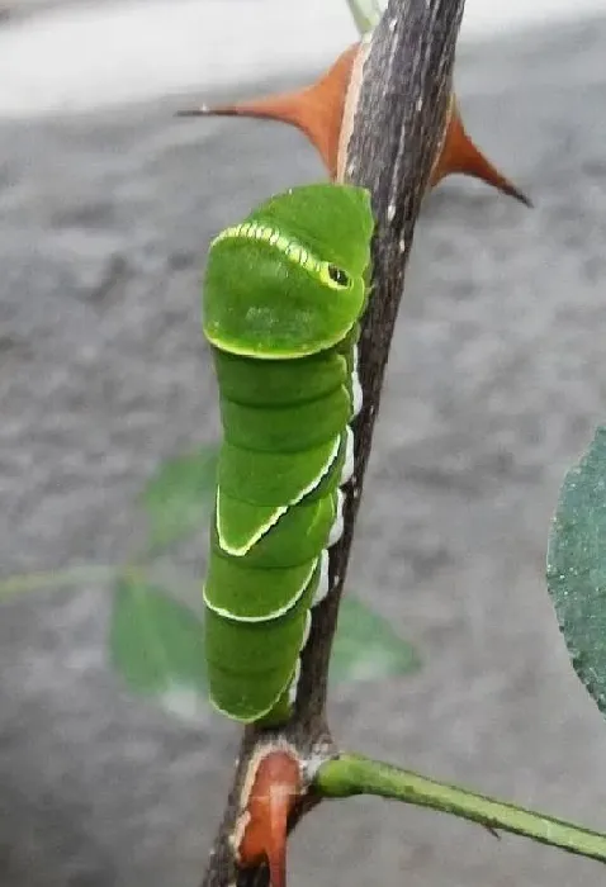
1. Before I do anything, I need to know how wide the green leaf seen at (157,646) is.
About 1.0 centimeters
